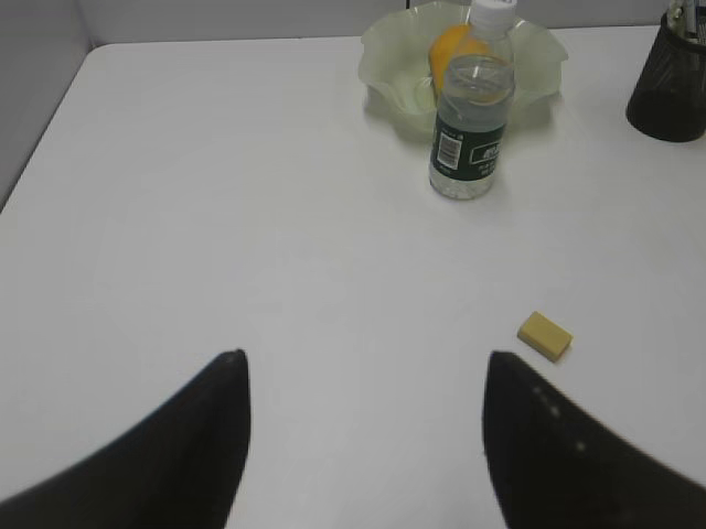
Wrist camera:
(1) At what distance from the camera does pixel (667, 181) appear?
Solution: ~501 mm
(2) Estimate how far from the lens pixel (660, 130) is.
Solution: ~540 mm
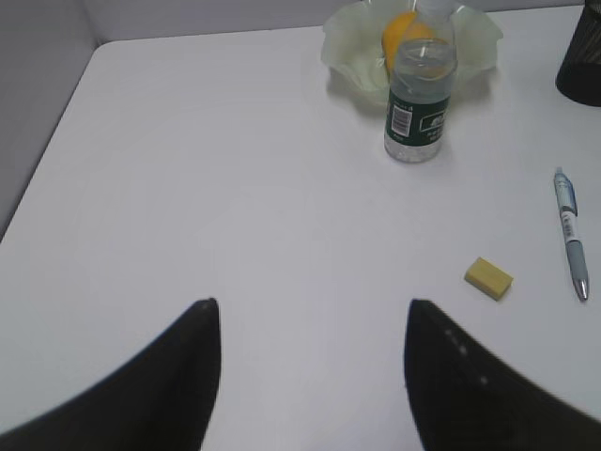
(3) At what distance from the camera does pixel (79, 392) appear?
Solution: ~356 mm
(4) Estimate how far from the lens pixel (54, 212) is.
Solution: ~479 mm
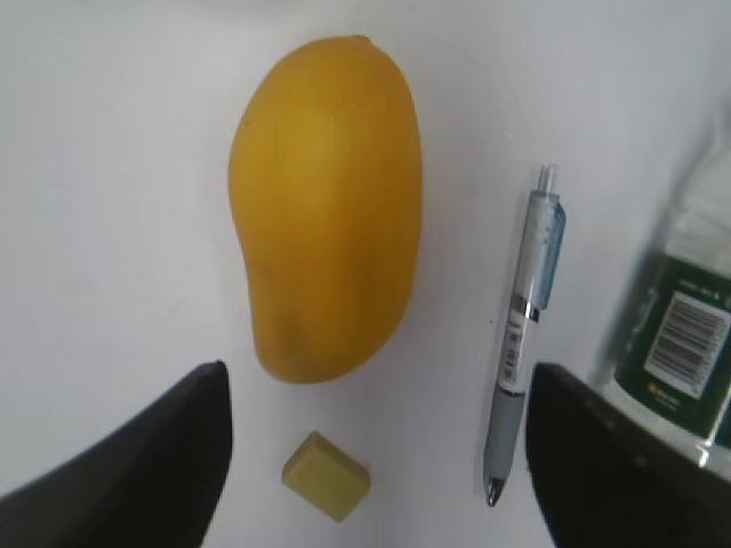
(5) At what distance from the camera does pixel (467, 32) appear?
Solution: ~209 mm
(6) Estimate how far from the lens pixel (673, 47) is.
Solution: ~215 mm
